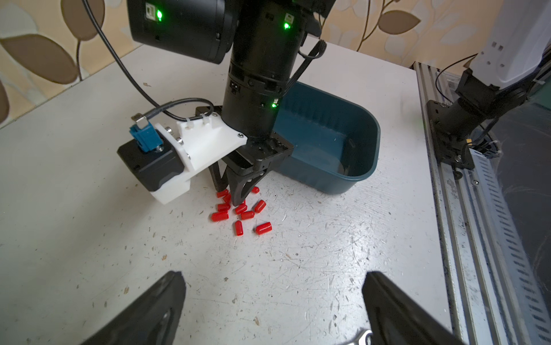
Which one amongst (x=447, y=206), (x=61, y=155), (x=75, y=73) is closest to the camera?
(x=61, y=155)

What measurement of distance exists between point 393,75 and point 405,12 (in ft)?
0.570

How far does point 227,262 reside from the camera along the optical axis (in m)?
0.242

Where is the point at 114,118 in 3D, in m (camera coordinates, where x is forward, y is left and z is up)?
(0.341, 0.286, 0.087)

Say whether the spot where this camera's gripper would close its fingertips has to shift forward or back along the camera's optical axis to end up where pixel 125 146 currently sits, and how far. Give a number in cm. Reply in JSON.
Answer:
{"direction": "forward", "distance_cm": 5.0}

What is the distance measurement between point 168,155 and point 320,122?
1.045 feet

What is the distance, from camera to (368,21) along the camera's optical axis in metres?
0.603

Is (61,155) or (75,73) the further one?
(75,73)

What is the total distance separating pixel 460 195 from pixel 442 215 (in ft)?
0.241

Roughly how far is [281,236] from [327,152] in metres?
0.175

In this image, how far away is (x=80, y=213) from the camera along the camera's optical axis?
0.251 meters

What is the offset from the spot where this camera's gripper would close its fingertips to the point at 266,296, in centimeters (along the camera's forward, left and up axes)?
(13.3, 1.1, -8.9)

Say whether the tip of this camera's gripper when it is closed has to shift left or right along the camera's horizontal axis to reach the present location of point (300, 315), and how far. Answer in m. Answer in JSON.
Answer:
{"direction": "right", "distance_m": 0.030}

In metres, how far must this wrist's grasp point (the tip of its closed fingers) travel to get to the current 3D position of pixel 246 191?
0.153

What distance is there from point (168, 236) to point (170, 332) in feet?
0.624

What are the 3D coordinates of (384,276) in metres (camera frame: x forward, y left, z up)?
(0.088, -0.050, -0.045)

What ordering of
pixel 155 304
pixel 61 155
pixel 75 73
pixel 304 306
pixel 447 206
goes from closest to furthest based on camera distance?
1. pixel 155 304
2. pixel 304 306
3. pixel 61 155
4. pixel 447 206
5. pixel 75 73

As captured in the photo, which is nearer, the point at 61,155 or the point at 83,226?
the point at 83,226

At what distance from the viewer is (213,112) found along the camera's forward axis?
0.662 feet

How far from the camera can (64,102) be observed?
344 mm

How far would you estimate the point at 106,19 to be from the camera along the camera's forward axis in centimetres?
41.4

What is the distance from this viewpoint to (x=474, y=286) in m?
0.264

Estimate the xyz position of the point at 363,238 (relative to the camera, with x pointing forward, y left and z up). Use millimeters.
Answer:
(282, -129, -93)

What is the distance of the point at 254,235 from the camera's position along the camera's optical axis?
0.264 metres

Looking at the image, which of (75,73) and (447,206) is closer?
(447,206)

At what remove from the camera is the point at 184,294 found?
0.099 meters

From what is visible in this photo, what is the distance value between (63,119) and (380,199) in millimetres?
549
